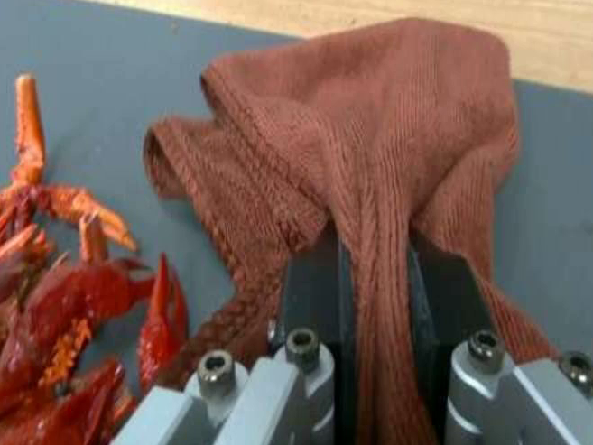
From this vantage point, how far off is the spot at pixel (41, 203)?
A: 129.6 cm
B: 68.6 cm
C: 36.3 cm
D: 19.2 cm
-> D
In this picture, how far from the camera is the spot at pixel (452, 55)?
A: 17.2 cm
B: 33.6 cm
-> A
Depth to the towel located at (368, 168), please.
A: 13.5 cm
B: 25.4 cm
-> A
Say the depth of the shrimp located at (24, 329).
A: 22.4 cm
B: 13.4 cm
C: 37.7 cm
-> B
Depth of the spot at pixel (253, 60) from the viewer?
A: 9.6 cm
B: 17.7 cm
C: 5.2 cm
D: 2.8 cm
-> B
Which lies at a shorter distance from the camera: the spot at pixel (360, 430) or the spot at pixel (560, 69)?
A: the spot at pixel (360, 430)
B: the spot at pixel (560, 69)
-> A
does the spot at pixel (182, 273) exceed 7 cm in distance from the camera
A: Yes
B: No
-> A
From the camera, how far is the spot at pixel (556, 4)?
A: 22.2 cm
B: 39.4 cm
C: 70.0 cm
-> A
